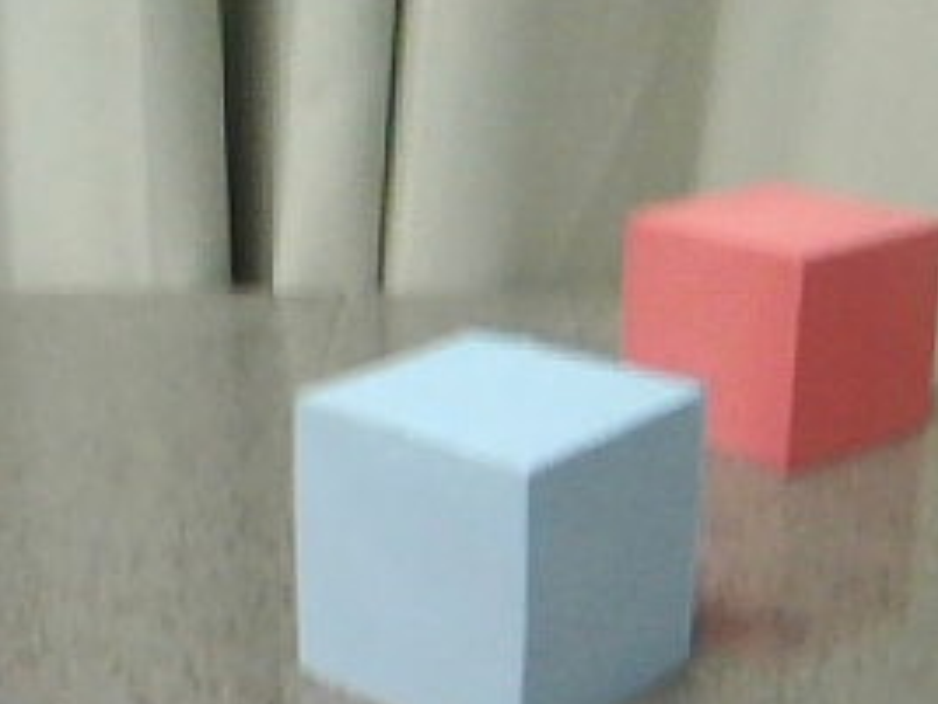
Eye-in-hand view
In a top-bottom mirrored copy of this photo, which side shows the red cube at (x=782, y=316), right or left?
Right.
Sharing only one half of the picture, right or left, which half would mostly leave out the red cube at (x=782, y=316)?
Left.
